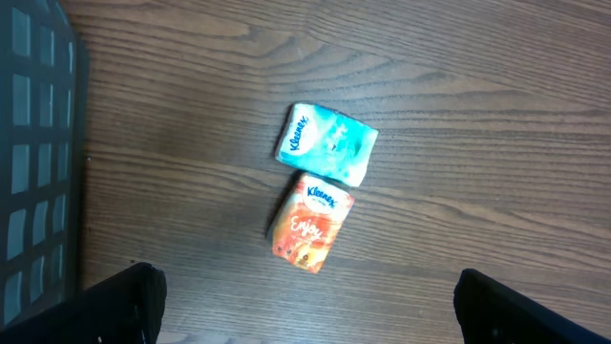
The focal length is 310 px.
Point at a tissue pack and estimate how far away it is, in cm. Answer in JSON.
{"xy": [326, 146], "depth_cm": 25.7}
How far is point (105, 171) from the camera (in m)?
0.262
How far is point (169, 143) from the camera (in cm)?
26.7
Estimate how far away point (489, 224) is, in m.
0.317
